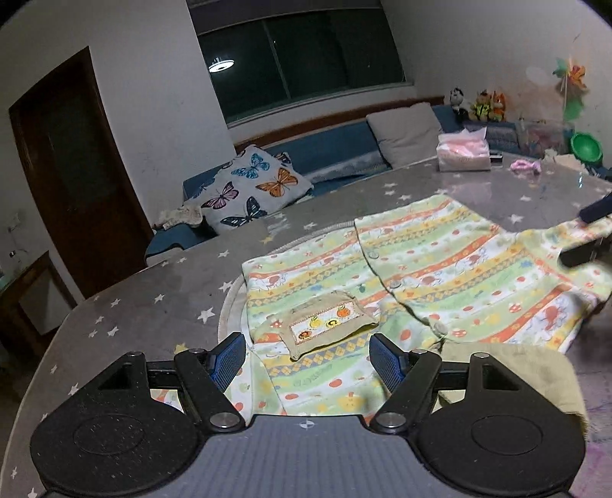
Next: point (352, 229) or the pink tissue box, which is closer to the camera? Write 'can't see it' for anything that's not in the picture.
Point (352, 229)

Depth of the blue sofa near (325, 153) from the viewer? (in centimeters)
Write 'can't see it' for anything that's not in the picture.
Roughly 185 cm

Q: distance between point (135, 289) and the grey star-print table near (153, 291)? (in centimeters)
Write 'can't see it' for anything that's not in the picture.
Roughly 8 cm

